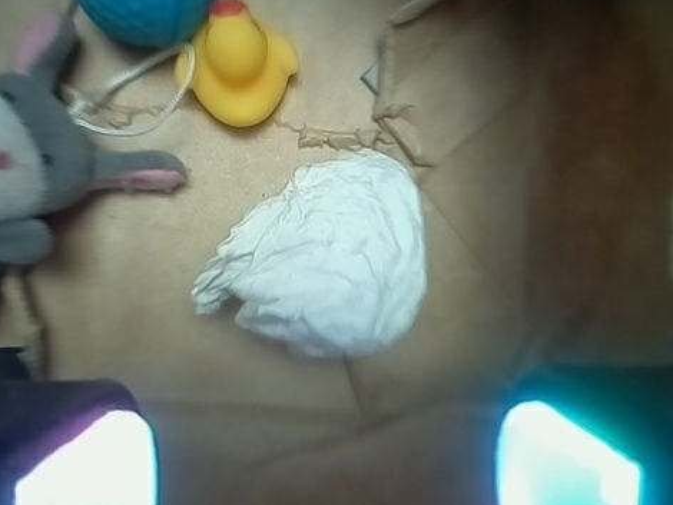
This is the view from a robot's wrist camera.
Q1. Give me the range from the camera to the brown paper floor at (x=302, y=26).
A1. about 14.8 centimetres

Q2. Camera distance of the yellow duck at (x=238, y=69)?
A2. about 12.6 centimetres

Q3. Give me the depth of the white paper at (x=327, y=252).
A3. about 11.2 centimetres

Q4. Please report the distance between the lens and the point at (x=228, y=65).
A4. about 12.5 centimetres

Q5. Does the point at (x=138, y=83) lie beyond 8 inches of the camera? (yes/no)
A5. no

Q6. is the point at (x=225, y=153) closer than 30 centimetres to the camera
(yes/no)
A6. yes

